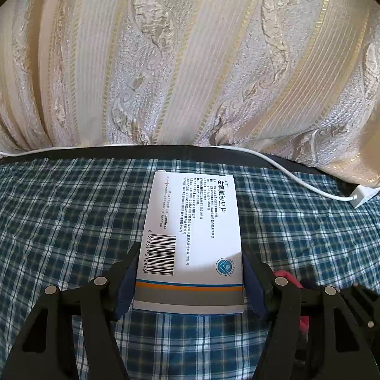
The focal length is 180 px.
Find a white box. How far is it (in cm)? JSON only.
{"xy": [190, 242], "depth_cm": 10.8}
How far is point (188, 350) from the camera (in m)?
0.12
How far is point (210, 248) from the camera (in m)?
0.11
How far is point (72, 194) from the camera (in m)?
0.23
